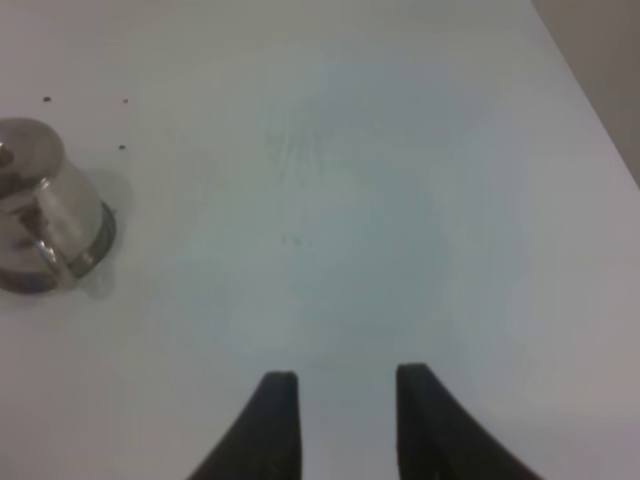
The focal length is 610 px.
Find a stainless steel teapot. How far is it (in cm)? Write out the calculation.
Location: (56, 224)
Endpoints: (57, 288), (58, 136)
Apparent span = √((58 - 57)² + (288 - 136)²) = 152 px
Real span ≈ 10.7 cm
Distance = focal length × real span / apparent span = 610 × 10.7 / 152 = 42.9 cm
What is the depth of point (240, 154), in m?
0.517
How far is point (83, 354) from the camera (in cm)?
40.5
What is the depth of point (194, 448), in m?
0.370
